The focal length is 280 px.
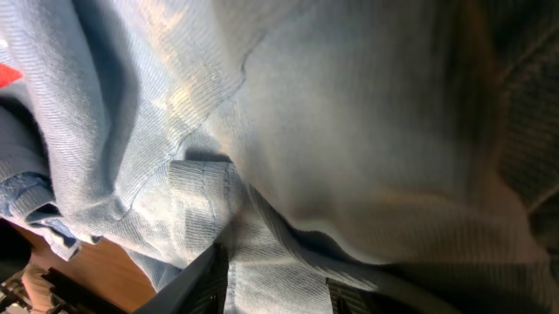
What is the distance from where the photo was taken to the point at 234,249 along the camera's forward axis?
0.10 meters

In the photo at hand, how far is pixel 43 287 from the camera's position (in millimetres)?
523

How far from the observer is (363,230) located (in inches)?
2.77

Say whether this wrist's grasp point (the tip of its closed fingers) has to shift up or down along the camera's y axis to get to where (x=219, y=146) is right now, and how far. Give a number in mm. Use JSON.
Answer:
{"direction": "up", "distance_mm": 37}

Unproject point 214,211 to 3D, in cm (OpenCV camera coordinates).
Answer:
(-2.0, 1.8, 9.1)

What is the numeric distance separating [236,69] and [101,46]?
1.83 inches

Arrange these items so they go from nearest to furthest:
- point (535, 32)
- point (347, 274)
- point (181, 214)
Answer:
point (535, 32) < point (347, 274) < point (181, 214)

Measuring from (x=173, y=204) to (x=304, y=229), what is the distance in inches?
1.89

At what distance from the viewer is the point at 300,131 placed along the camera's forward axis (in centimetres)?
6.7

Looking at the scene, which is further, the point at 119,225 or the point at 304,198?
the point at 119,225

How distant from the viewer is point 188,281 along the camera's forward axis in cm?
6.6

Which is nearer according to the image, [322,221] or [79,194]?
[322,221]

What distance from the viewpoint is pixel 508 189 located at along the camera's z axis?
0.06m

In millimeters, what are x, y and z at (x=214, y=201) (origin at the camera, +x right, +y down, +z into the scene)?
(-20, 14, 89)

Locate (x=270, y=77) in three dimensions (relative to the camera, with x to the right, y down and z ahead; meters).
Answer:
(-0.001, -0.018, 0.064)

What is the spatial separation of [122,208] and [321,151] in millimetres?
84

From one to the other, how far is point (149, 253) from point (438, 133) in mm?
114

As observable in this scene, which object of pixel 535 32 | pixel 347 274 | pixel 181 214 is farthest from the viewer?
pixel 181 214

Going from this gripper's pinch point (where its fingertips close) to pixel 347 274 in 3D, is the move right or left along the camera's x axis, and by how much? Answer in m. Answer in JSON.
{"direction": "right", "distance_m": 0.018}

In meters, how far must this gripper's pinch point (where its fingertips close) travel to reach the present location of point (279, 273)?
0.006

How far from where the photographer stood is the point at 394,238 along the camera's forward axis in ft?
0.22

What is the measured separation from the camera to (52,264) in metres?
0.48

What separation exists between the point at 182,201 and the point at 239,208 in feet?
0.07

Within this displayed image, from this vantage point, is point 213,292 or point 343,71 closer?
point 343,71

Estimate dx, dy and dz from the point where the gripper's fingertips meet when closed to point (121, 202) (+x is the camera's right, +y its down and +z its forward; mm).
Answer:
(-59, -17, 12)

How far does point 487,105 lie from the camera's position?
51 millimetres

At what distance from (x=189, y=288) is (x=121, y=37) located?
71 millimetres
